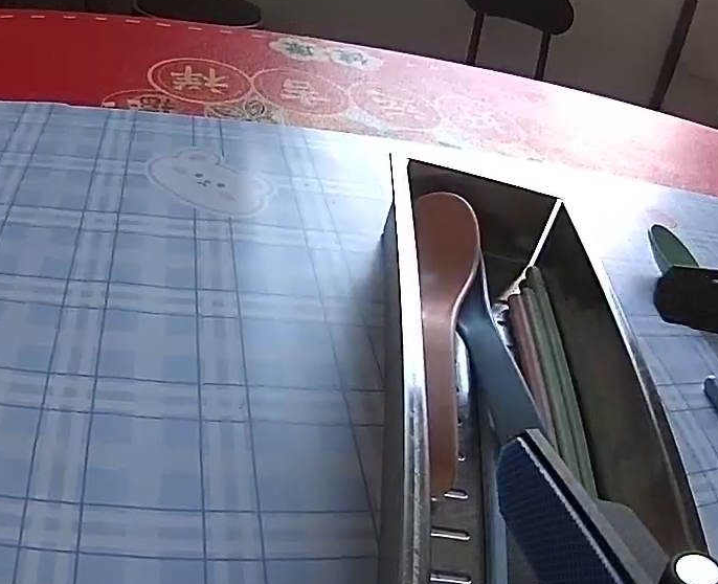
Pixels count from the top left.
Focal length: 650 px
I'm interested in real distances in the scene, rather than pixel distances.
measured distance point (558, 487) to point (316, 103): 379 millimetres.
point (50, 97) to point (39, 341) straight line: 214 millimetres.
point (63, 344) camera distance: 205 millimetres.
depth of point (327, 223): 312 millimetres.
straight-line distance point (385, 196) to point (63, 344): 197 millimetres.
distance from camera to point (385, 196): 348 millimetres.
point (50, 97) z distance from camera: 348 millimetres.
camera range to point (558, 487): 96 millimetres.
